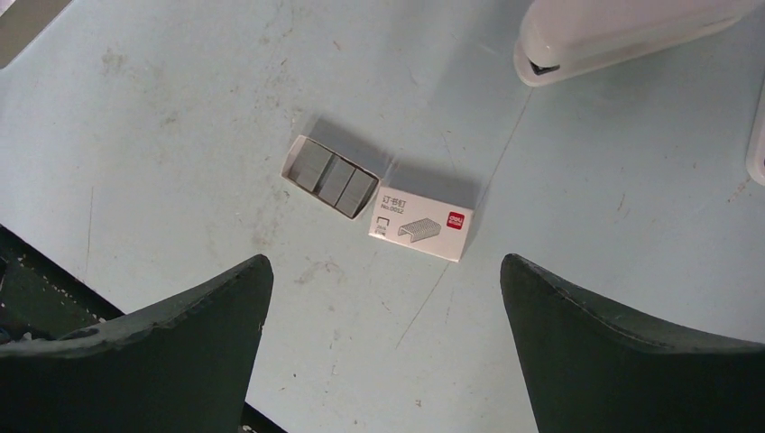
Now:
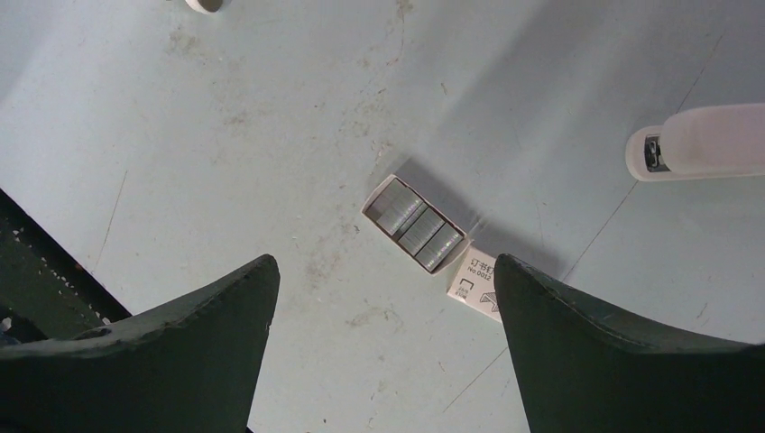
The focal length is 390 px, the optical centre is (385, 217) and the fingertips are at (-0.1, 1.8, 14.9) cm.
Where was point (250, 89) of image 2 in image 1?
[175, 89]
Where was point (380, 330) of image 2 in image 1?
[325, 283]
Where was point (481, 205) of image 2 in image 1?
[391, 146]
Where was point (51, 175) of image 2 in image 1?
[37, 204]
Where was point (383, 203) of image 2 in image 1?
[300, 163]
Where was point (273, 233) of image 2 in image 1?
[219, 213]
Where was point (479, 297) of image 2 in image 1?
[397, 231]
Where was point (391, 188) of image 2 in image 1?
[305, 148]
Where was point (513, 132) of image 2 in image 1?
[406, 70]
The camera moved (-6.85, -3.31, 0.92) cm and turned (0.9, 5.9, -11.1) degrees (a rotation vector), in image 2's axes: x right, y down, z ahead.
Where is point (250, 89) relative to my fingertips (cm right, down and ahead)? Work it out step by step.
In image 1: (175, 89)
Lens distortion: small
With the camera's turn undone = (175, 89) rotated by (-0.9, -5.9, 11.1) degrees = (152, 44)
Shift in x = 152 - 250 = -98 px
Pixels from centre = 152 - 385 = -233 px
Depth = (focal length * move right - pixels from centre * move ahead) / shift = (390 * (-6.85) - (-233) * 0.92) / (-98) = (-2671.5 - (-214.36)) / (-98) = -2457.14 / (-98) = 25.1 cm
Right of the camera = (x - centre x) * depth / focal length = (250 - 385) * 25.1 / 390 = -8.7 cm
Down from the camera = (y - centre y) * depth / focal length = (89 - 217) * 25.1 / 390 = -8.2 cm
From the fingertips = (right, down, depth) - fingertips = (-8.7, -8.2, 25.1) - (-0.1, 1.8, 14.9) = (-8.6, -10.0, 10.2) cm
If I closed now, would that point be between the fingertips? no
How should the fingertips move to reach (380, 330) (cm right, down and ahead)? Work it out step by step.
In image 1: (325, 283)
Lens distortion: small
With the camera's turn undone = (325, 283) rotated by (-0.9, -5.9, 11.1) degrees = (270, 274)
Shift in x = 270 - 380 = -110 px
Pixels from centre = 270 - 385 = -115 px
Depth = (focal length * move right - pixels from centre * move ahead) / shift = (390 * (-6.85) - (-115) * 0.92) / (-110) = (-2671.5 - (-105.8)) / (-110) = -2565.7 / (-110) = 23.3 cm
Right of the camera = (x - centre x) * depth / focal length = (380 - 385) * 23.3 / 390 = -0.3 cm
Down from the camera = (y - centre y) * depth / focal length = (330 - 217) * 23.3 / 390 = 6.8 cm
From the fingertips = (right, down, depth) - fingertips = (-0.3, 6.8, 23.3) - (-0.1, 1.8, 14.9) = (-0.2, 5.0, 8.4) cm
If I closed now, would that point be between the fingertips? no
